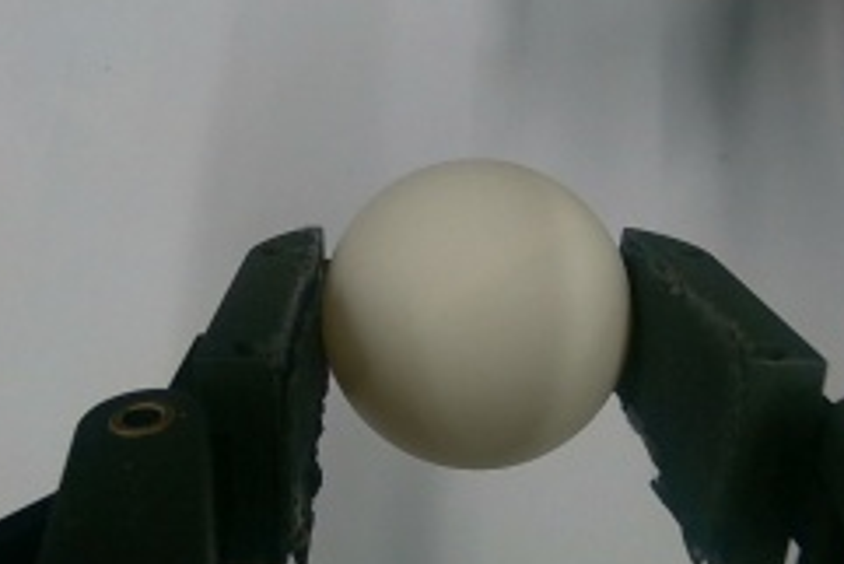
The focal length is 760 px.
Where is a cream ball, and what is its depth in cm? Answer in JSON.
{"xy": [474, 310], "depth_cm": 7.8}
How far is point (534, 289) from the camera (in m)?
0.079
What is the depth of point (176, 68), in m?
0.341
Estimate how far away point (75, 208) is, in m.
0.338
